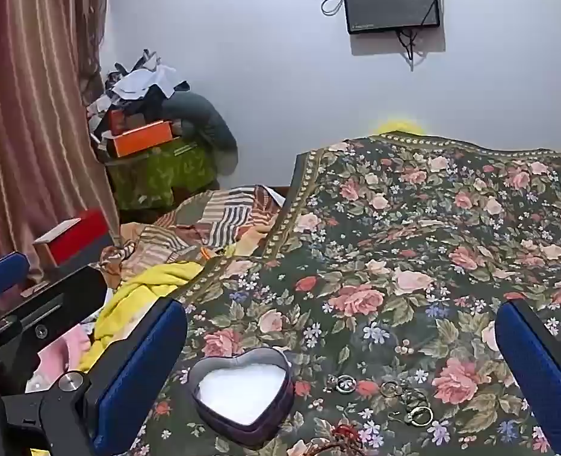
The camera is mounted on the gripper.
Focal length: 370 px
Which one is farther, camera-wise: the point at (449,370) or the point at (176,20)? The point at (176,20) is farther.
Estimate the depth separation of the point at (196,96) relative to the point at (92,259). 1.8 feet farther.
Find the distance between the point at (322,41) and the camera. 5.1 feet.
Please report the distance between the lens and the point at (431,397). 1.0 feet.
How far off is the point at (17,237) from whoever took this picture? Around 4.9 feet.
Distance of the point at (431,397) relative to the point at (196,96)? Best guess: 5.8 feet.
